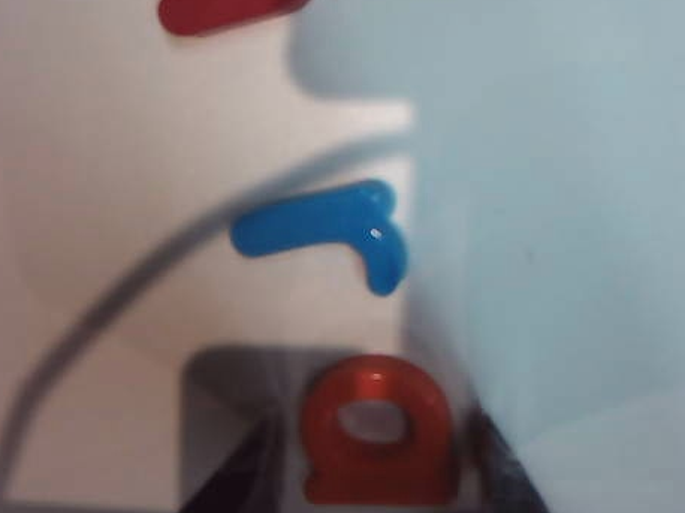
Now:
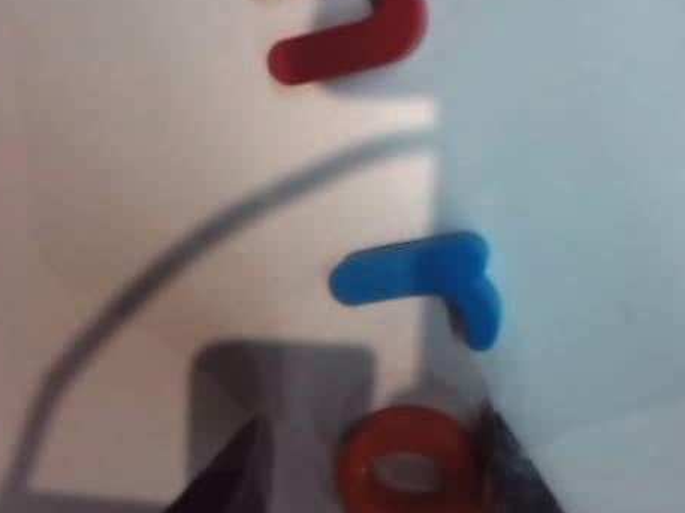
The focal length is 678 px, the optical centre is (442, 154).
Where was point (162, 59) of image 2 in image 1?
[58, 18]
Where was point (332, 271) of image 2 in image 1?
[235, 224]
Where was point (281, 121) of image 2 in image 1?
[180, 76]
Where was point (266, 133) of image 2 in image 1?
[165, 89]
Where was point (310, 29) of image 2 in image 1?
out of view
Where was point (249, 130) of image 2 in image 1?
[147, 87]
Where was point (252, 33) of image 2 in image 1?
out of view
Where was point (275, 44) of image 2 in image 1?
out of view
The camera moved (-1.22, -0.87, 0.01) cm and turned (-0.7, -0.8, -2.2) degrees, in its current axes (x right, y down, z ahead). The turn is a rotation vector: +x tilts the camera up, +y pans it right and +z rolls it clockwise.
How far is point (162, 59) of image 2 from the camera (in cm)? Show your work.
In image 1: (58, 18)
Lens distortion: small
With the camera's turn undone = (58, 18) rotated by (0.7, 0.8, 2.2) degrees = (75, -4)
Disparity in x = 75 - 162 = -87 px
Pixels from centre = 75 - 442 = -367 px
Depth = (focal length × move right - pixels from centre × move ahead) / disparity = (678 × (-1.22) - (-367) × 0.01) / (-87) = (-827.16 - (-3.67)) / (-87) = -823.49 / (-87) = 9.5 cm
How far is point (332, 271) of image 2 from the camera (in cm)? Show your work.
In image 1: (235, 224)
Lens distortion: small
With the camera's turn undone = (235, 224) rotated by (0.7, 0.8, 2.2) degrees = (243, 208)
Disparity in x = 243 - 332 = -89 px
Pixels from centre = 243 - 442 = -199 px
Depth = (focal length × move right - pixels from centre × move ahead) / disparity = (678 × (-1.22) - (-199) × 0.01) / (-89) = (-827.16 - (-1.99)) / (-89) = -825.17 / (-89) = 9.3 cm
